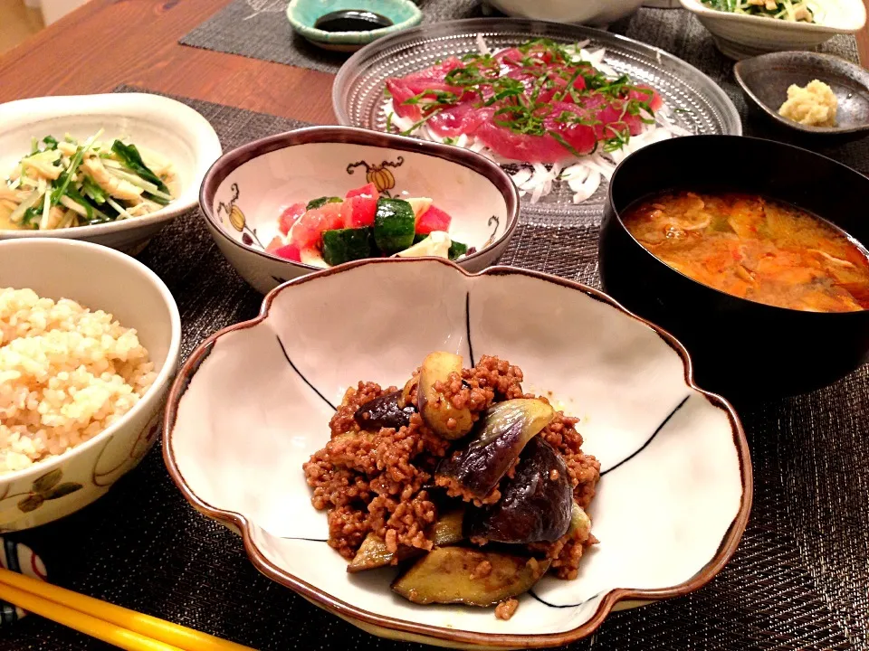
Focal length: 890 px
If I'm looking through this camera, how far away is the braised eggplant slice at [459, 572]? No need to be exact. 27 cm
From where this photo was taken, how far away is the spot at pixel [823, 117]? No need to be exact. 51 cm
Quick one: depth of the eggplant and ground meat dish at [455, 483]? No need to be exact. 27 cm
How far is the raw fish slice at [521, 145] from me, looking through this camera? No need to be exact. 49 cm
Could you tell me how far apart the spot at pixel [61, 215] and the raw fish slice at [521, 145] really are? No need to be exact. 24 cm
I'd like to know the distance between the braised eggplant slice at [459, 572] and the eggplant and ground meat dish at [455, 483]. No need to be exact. 3 cm
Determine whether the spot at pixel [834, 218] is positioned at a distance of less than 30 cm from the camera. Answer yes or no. no
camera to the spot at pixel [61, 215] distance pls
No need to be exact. 39 cm
